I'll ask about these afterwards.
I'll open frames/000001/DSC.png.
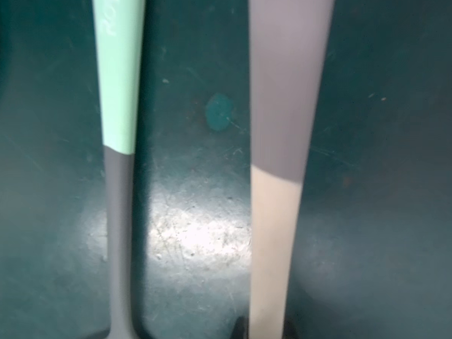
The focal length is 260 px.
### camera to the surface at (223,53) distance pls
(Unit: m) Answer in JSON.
{"value_m": 0.111}

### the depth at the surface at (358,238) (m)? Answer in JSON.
{"value_m": 0.118}

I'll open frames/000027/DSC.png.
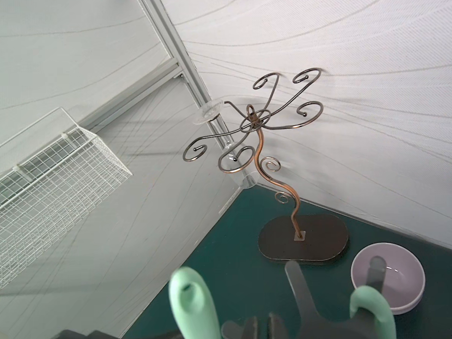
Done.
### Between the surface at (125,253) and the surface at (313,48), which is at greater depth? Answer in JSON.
{"value": "surface at (125,253)"}

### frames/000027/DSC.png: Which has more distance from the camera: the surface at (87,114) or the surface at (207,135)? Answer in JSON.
{"value": "surface at (207,135)"}

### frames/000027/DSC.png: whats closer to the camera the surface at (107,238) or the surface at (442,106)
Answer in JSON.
{"value": "surface at (442,106)"}

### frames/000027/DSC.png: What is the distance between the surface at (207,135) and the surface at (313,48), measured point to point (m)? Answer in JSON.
{"value_m": 0.408}

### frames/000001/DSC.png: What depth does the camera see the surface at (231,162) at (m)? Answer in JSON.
{"value_m": 0.122}

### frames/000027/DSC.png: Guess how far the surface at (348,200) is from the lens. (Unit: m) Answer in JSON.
{"value_m": 0.567}

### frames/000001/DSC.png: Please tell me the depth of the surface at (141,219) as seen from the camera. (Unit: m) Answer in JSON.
{"value_m": 0.138}

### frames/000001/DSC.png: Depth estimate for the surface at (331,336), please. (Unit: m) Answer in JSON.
{"value_m": 0.135}

